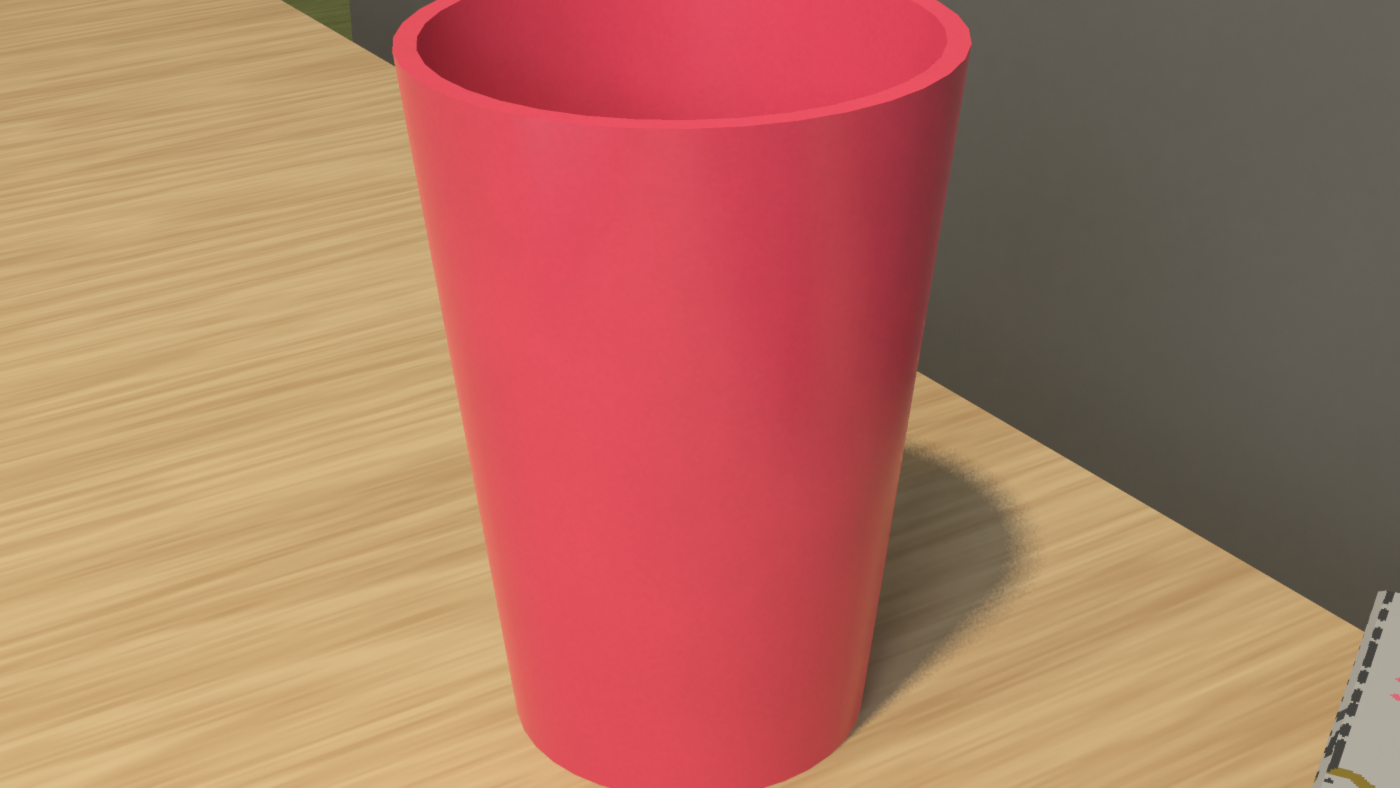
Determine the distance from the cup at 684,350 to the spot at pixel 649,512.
1.0 in

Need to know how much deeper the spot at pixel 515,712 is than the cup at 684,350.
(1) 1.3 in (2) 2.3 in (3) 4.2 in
2

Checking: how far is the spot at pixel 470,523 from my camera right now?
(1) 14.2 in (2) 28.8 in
1

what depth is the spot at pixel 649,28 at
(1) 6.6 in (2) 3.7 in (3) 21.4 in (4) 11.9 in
4

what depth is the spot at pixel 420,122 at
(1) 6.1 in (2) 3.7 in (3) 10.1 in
3

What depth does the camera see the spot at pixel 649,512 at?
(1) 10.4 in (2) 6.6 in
1

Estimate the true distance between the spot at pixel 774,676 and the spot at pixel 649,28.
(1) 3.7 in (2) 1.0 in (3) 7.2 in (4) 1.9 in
1

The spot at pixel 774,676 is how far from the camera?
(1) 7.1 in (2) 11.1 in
2

